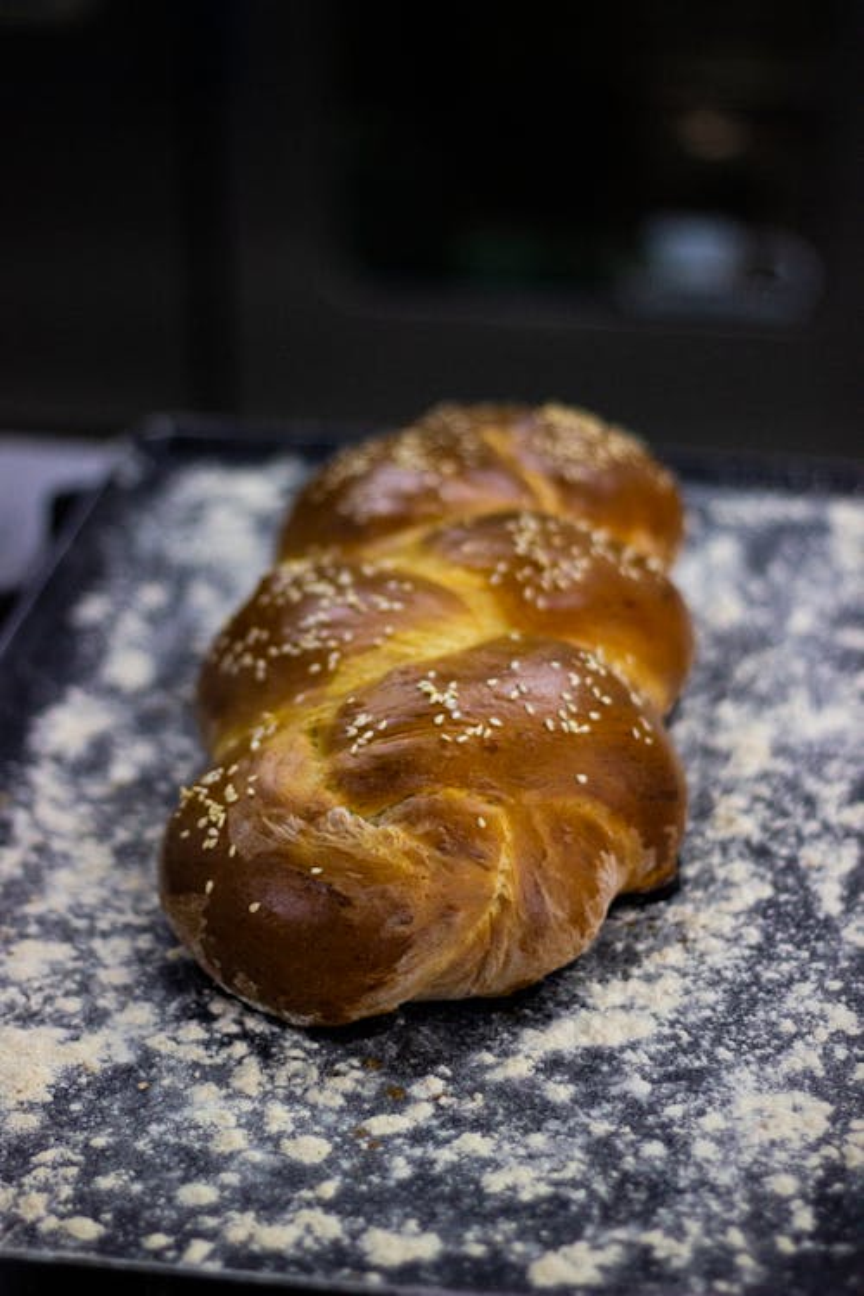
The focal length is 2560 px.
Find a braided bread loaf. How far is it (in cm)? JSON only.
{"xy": [441, 723], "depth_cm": 70.5}
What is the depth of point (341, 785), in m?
0.697
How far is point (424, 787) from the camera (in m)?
0.694
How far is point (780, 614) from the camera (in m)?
0.888
